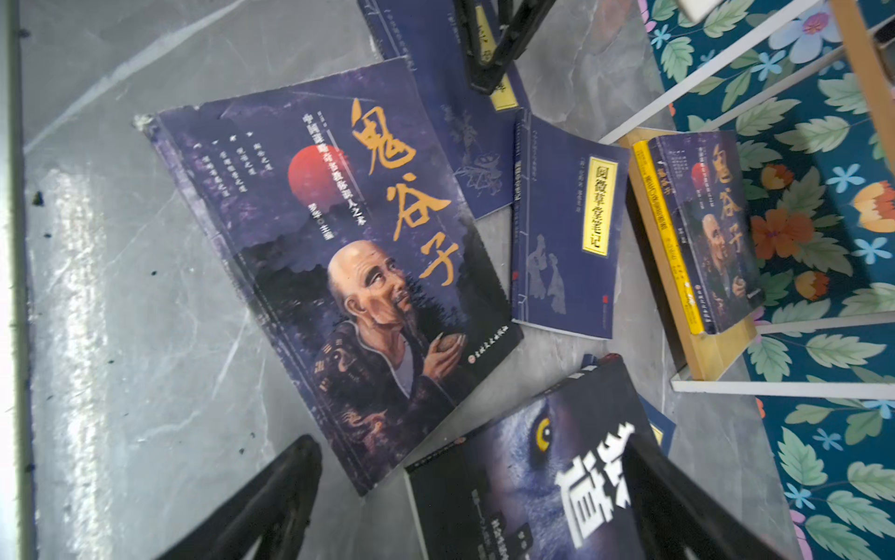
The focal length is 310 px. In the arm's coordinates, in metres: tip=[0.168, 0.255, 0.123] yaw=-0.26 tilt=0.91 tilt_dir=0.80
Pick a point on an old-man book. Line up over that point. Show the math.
Old-man book: pixel (339, 272)
Going straight down, the gripper lands at: (367, 413)
Error right in the picture ≈ -0.023 m
Error up in the picture ≈ 0.074 m
Picture right, in the arm's axes = (cos(yaw), sin(yaw)) = (cos(-0.26), sin(-0.26)) = (0.966, -0.257)
Picture up, in the arm's axes = (-sin(yaw), cos(yaw)) = (0.257, 0.966)
Move = error right × picture right + error up × picture up = -0.023 × (0.966, -0.257) + 0.074 × (0.257, 0.966) = (-0.003, 0.077) m
Goal = tip + move = (0.168, 0.255) + (-0.003, 0.077) = (0.165, 0.332) m
Distance to move = √((-0.003)² + 0.077²) = 0.077 m
Already lined up (within 0.02 m)? 0.077 ≥ 0.02, so no
